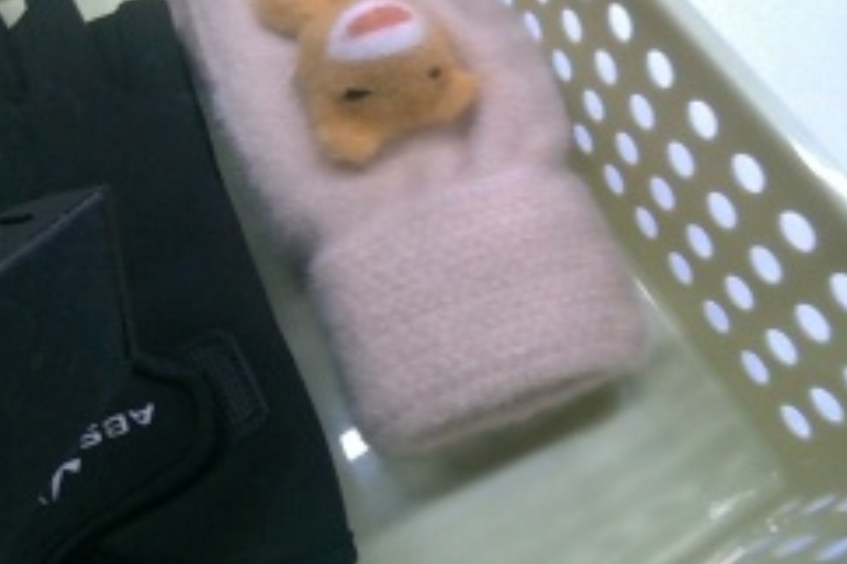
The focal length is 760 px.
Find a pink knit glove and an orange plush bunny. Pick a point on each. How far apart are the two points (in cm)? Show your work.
Pink knit glove: at (477, 303), depth ≈ 16.7 cm
Orange plush bunny: at (386, 82), depth ≈ 17.7 cm
Difference in the image plane ≈ 5.5 cm
Depth difference = 17.7 − 16.7 = 1.0 cm
Total distance = √(difference in the image plane² + depth difference²) = √(5.5² + 1.0²) = 5.6 cm
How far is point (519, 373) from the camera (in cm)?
16.3
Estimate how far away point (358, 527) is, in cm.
18.5
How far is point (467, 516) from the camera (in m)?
0.186
